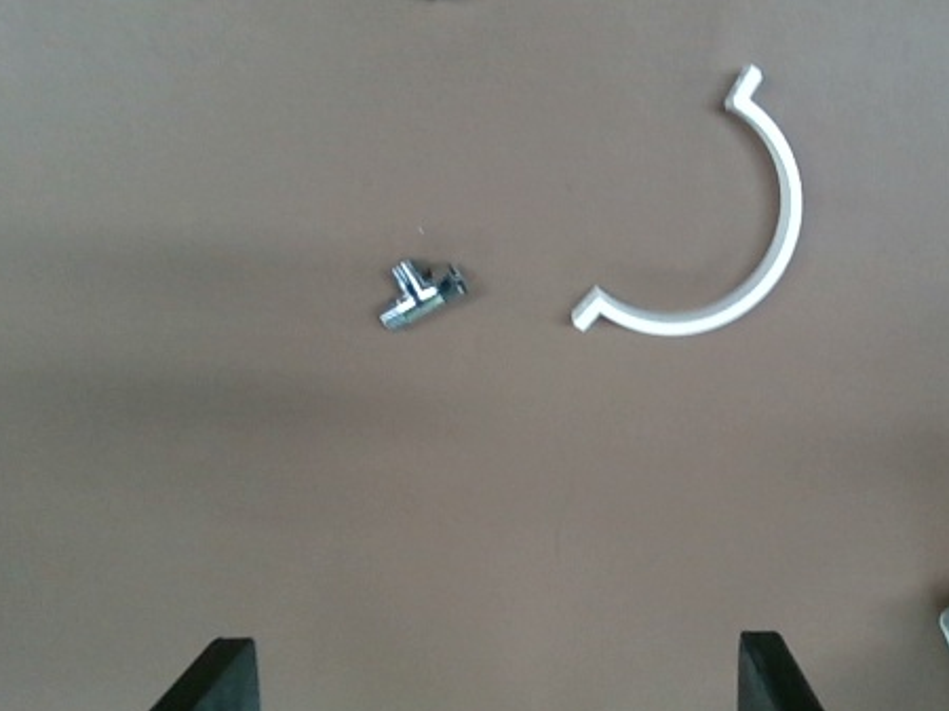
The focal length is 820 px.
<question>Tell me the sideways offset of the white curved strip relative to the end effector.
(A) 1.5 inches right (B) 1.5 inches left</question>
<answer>A</answer>
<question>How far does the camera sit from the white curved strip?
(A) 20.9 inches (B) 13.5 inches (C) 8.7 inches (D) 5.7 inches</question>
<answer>A</answer>
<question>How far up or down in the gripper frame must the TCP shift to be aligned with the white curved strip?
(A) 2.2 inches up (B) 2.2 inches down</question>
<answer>A</answer>
